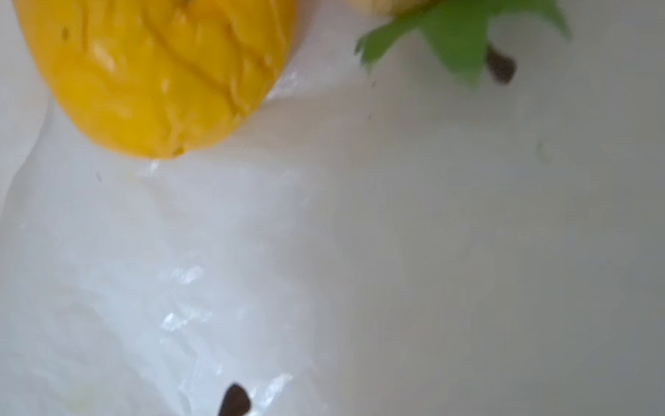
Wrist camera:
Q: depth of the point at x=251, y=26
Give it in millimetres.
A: About 123mm from the camera.
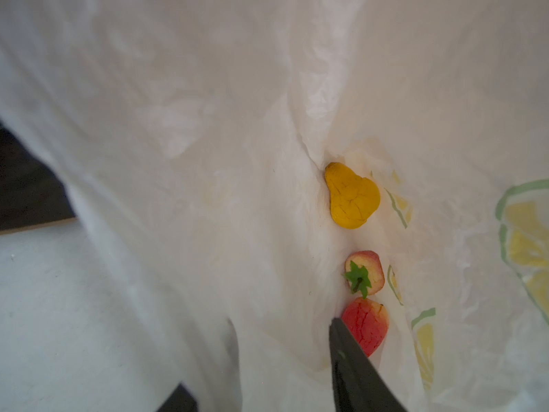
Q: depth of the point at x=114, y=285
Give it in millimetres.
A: About 153mm from the camera.
